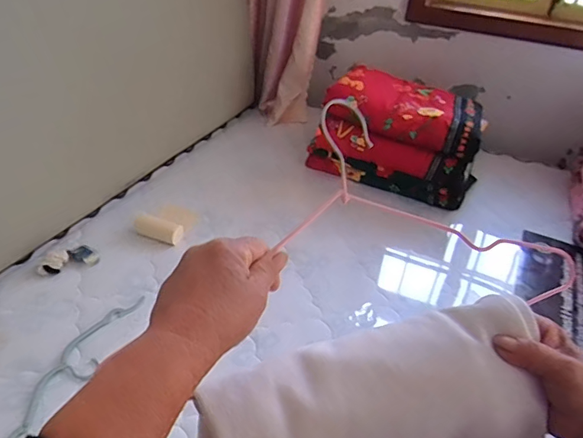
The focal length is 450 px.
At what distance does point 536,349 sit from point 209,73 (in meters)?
1.454

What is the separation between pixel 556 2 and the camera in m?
1.499

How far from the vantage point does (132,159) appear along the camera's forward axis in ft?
4.499

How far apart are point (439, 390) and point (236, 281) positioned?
0.533ft

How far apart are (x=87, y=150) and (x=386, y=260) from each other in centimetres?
202.5

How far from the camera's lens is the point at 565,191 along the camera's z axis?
5.471 feet

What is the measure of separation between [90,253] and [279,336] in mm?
531

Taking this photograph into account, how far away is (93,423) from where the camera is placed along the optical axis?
0.680 feet

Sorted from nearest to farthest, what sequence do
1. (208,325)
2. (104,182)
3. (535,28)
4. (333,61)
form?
(208,325) < (104,182) < (535,28) < (333,61)

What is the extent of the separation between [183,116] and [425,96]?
32.06 inches

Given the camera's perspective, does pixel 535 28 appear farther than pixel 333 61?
No

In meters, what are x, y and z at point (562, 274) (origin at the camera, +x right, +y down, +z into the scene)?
(0.765, 0.158, 1.264)

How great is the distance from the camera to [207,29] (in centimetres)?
149.3

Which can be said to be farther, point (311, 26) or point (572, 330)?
point (311, 26)

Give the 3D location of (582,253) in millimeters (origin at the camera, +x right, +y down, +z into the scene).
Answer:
(881, 105, 1356)

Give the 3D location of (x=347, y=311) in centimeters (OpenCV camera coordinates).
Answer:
(13.4, 21.9, 106.6)

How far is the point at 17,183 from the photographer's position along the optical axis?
41.67 inches

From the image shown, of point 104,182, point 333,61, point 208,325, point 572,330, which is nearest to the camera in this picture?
point 208,325

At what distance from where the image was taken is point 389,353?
12.84 inches

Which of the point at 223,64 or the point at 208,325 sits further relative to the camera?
the point at 223,64

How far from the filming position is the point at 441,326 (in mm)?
344

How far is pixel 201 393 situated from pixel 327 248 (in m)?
0.948

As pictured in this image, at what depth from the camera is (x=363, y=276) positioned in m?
1.189
